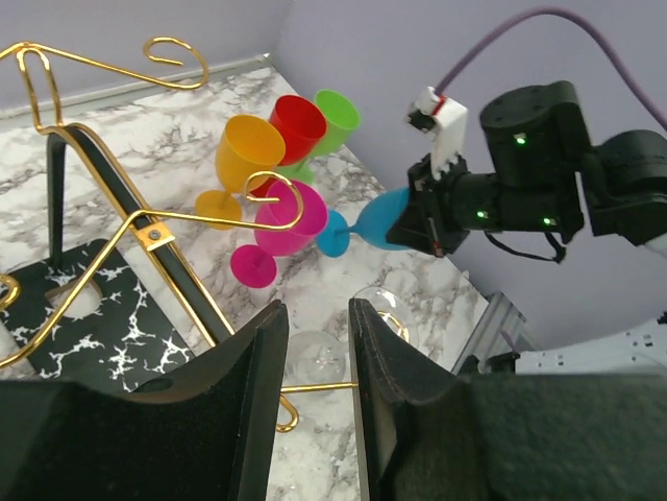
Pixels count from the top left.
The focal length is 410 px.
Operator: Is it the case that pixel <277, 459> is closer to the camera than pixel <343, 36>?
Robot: Yes.
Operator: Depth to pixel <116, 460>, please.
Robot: 4.0 cm.
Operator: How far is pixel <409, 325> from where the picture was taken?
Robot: 72.4 cm.
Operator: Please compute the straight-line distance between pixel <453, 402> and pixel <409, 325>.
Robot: 70.8 cm.
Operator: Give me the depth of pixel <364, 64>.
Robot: 82.4 cm.
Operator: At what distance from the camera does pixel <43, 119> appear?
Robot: 57.7 cm.
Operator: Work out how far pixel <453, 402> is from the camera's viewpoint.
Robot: 3.5 cm.
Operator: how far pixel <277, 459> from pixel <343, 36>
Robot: 77.2 cm.
